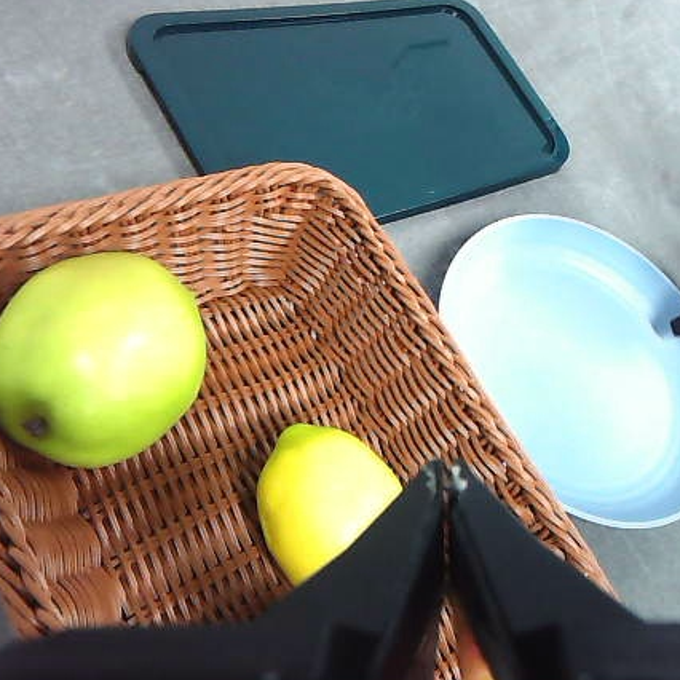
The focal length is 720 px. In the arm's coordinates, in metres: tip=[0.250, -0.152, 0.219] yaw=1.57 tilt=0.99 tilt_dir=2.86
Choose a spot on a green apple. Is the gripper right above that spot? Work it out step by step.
Green apple: at (93, 358)
Where the gripper would land: (245, 667)
Gap right in the picture ~ -0.078 m
Gap up in the picture ~ 0.080 m
Picture right, in the arm's axes = (cos(yaw), sin(yaw)) = (cos(1.57), sin(1.57)) = (0.001, 1.000)
Picture up, in the arm's axes = (-sin(yaw), cos(yaw)) = (-1.000, 0.001)
Move = gap right * picture right + gap up * picture up = -0.078 * (0.001, 1.000) + 0.080 * (-1.000, 0.001) = (-0.080, -0.078) m
Goal = tip + move = (0.250, -0.152) + (-0.080, -0.078) = (0.170, -0.230) m
Length of the move = sqrt((-0.080)**2 + (-0.078)**2) = 0.112 m
Lined up (within 0.02 m)? 0.112 >= 0.02, so no
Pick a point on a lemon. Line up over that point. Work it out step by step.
Lemon: at (318, 498)
Where the gripper would land: (245, 667)
Gap right in the picture ~ 0.008 m
Gap up in the picture ~ 0.048 m
Picture right, in the arm's axes = (cos(yaw), sin(yaw)) = (cos(1.57), sin(1.57)) = (0.001, 1.000)
Picture up, in the arm's axes = (-sin(yaw), cos(yaw)) = (-1.000, 0.001)
Move = gap right * picture right + gap up * picture up = 0.008 * (0.001, 1.000) + 0.048 * (-1.000, 0.001) = (-0.048, 0.008) m
Goal = tip + move = (0.250, -0.152) + (-0.048, 0.008) = (0.202, -0.144) m
Length of the move = sqrt((-0.048)**2 + 0.008**2) = 0.049 m
Already lined up (within 0.02 m)? 0.049 >= 0.02, so no
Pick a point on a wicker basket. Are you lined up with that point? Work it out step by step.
Wicker basket: at (388, 339)
Where the gripper would land: (245, 667)
Gap right in the picture ~ 0.039 m
Gap up in the picture ~ 0.140 m
Picture right, in the arm's axes = (cos(yaw), sin(yaw)) = (cos(1.57), sin(1.57)) = (0.001, 1.000)
Picture up, in the arm's axes = (-sin(yaw), cos(yaw)) = (-1.000, 0.001)
Move = gap right * picture right + gap up * picture up = 0.039 * (0.001, 1.000) + 0.140 * (-1.000, 0.001) = (-0.140, 0.039) m
Goal = tip + move = (0.250, -0.152) + (-0.140, 0.039) = (0.110, -0.113) m
Length of the move = sqrt((-0.140)**2 + 0.039**2) = 0.145 m
Lined up (within 0.02 m)? 0.145 >= 0.02, so no
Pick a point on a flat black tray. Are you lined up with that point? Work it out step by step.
Flat black tray: at (347, 98)
Where the gripper would land: (245, 667)
Gap right in the picture ~ 0.013 m
Gap up in the picture ~ 0.336 m
Picture right, in the arm's axes = (cos(yaw), sin(yaw)) = (cos(1.57), sin(1.57)) = (0.001, 1.000)
Picture up, in the arm's axes = (-sin(yaw), cos(yaw)) = (-1.000, 0.001)
Move = gap right * picture right + gap up * picture up = 0.013 * (0.001, 1.000) + 0.336 * (-1.000, 0.001) = (-0.336, 0.013) m
Goal = tip + move = (0.250, -0.152) + (-0.336, 0.013) = (-0.086, -0.139) m
Length of the move = sqrt((-0.336)**2 + 0.013**2) = 0.336 m
Lined up (within 0.02 m)? 0.336 >= 0.02, so no
